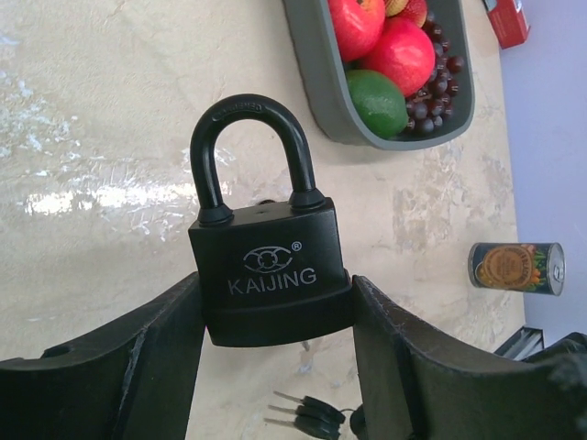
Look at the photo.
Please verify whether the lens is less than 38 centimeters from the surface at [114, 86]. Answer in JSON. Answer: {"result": true}
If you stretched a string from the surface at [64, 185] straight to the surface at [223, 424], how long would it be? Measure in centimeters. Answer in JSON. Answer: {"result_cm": 21.3}
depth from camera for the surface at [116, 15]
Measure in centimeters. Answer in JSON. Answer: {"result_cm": 24.4}
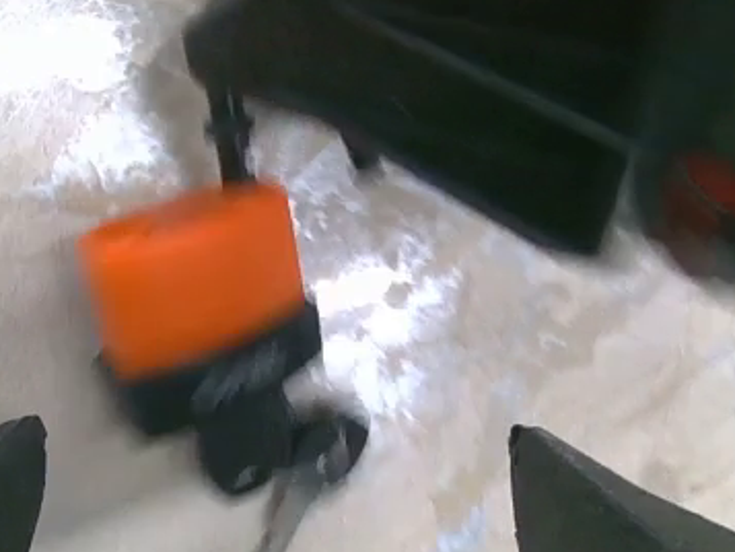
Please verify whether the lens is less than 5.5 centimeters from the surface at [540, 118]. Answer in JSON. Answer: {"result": false}
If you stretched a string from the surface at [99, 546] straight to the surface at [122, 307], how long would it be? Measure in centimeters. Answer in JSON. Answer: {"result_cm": 6.4}
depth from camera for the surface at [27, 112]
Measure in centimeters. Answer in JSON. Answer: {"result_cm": 16.1}
